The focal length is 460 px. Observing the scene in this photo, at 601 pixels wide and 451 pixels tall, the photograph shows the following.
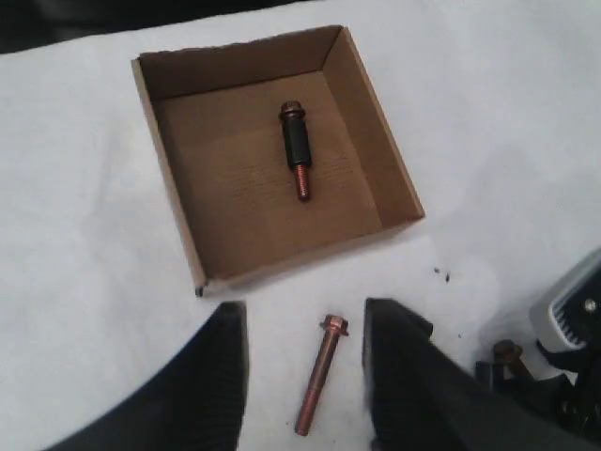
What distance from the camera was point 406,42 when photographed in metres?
0.402

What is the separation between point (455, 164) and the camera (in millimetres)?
375

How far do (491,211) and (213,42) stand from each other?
25.5cm

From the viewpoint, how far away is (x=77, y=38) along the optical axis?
0.340m

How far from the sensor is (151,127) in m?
0.283

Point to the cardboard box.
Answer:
(179,188)

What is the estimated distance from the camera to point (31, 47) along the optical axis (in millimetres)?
331

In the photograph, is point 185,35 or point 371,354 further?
point 185,35

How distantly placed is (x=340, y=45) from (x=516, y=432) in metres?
0.309

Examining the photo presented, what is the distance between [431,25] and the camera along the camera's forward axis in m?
0.413

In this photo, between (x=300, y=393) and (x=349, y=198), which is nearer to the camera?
(x=300, y=393)

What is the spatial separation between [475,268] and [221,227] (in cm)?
19.2

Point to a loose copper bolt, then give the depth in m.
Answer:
(319, 377), 0.295 m

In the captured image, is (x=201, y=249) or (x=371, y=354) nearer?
(x=371, y=354)

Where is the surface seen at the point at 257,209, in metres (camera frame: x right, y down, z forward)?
(-0.031, 0.003, 0.330)

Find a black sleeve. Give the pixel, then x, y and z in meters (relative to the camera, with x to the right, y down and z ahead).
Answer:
[296, 151], at (-0.004, -0.039, 0.334)

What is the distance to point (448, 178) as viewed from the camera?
37.0cm

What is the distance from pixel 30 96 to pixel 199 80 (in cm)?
11.4

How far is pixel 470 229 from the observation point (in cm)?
36.0

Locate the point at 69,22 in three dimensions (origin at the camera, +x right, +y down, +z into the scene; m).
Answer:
(-0.169, -0.134, 0.343)
